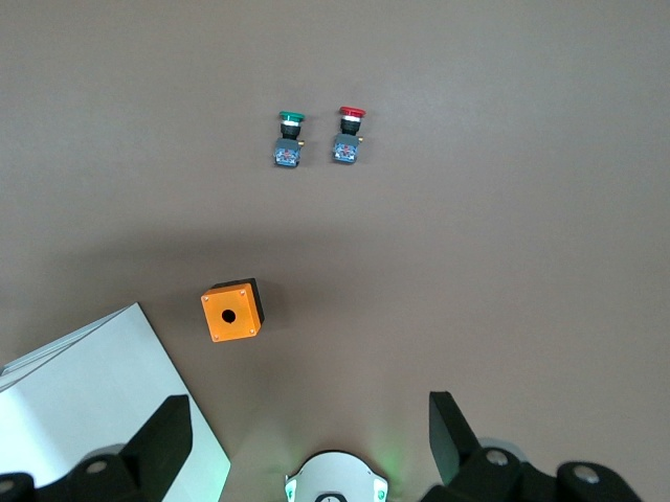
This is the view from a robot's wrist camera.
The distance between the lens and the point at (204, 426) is 72.9 centimeters.
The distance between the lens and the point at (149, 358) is 65.8 centimeters.
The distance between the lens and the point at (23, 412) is 42.3 centimeters.
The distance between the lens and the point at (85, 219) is 66.5 centimeters.
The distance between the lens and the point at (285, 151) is 59.6 centimeters.
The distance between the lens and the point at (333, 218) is 64.6 centimeters.
